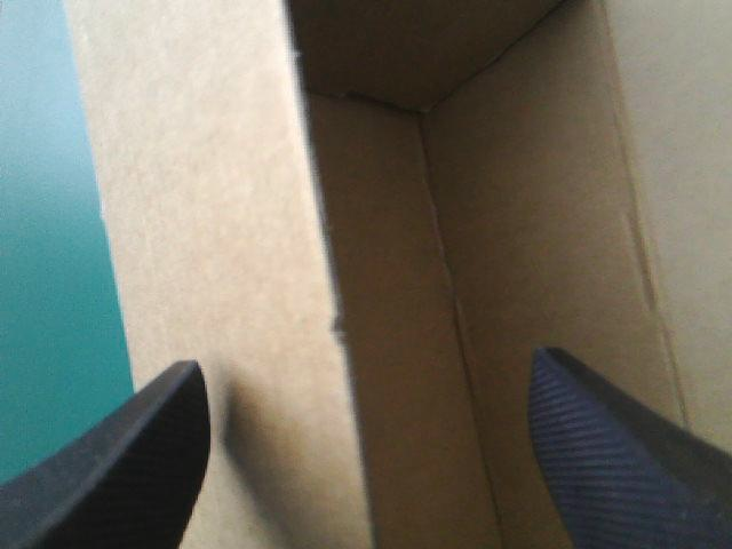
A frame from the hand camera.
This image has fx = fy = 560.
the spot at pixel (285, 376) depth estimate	4 inches
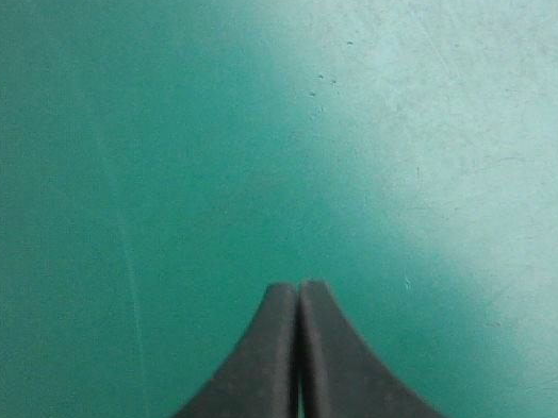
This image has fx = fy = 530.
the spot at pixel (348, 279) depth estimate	13 inches
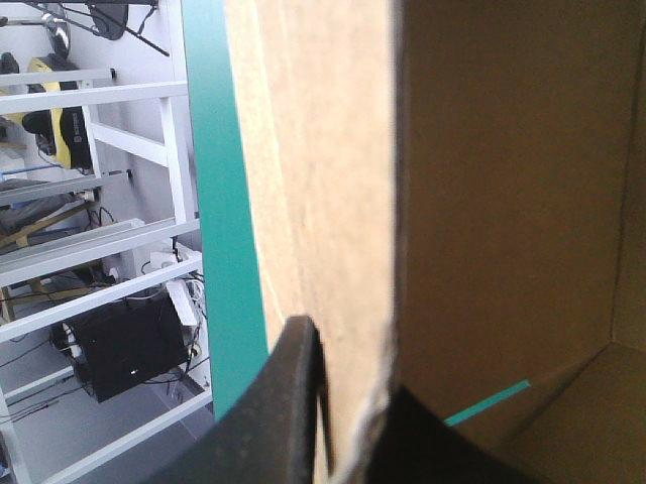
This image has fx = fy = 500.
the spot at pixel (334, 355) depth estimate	4 inches
